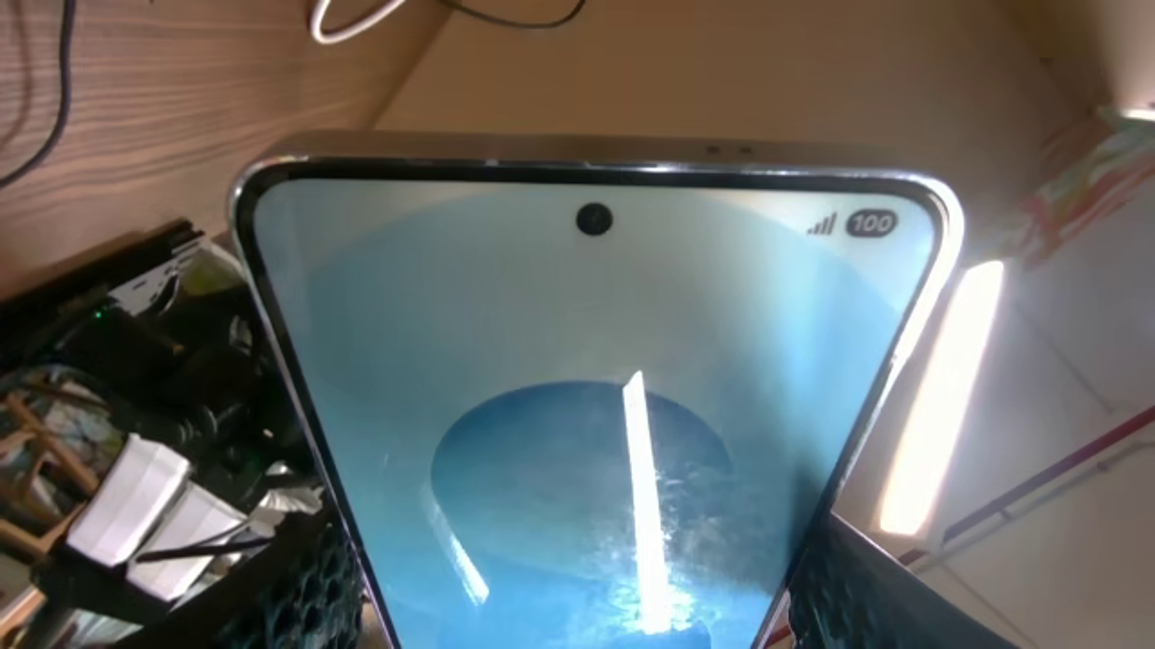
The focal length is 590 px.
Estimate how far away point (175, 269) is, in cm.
53.9
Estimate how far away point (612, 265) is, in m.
0.06
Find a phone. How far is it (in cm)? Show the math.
Position in the image: (591, 332)
Endpoints: (289, 389), (881, 400)
Apparent size = √((881 - 289)² + (400 - 389)²) = 592 px
Physical size ≈ 7.3 cm
Depth = focal length · physical size / apparent size = 590 · 7.3 / 592 = 7.3 cm
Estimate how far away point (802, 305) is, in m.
0.07
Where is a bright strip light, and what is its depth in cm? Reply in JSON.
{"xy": [924, 453], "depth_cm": 253.7}
